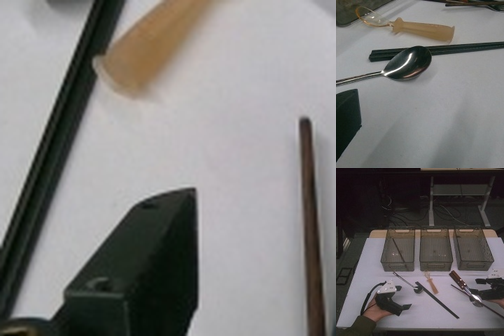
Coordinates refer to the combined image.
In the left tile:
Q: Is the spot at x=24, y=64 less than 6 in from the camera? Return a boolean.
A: false
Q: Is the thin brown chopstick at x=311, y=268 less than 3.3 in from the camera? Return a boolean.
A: false
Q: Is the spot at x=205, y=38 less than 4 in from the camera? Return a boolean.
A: false
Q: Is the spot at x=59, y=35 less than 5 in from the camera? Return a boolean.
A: false
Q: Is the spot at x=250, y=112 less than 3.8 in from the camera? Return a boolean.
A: false
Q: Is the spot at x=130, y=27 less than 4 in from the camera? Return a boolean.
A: false
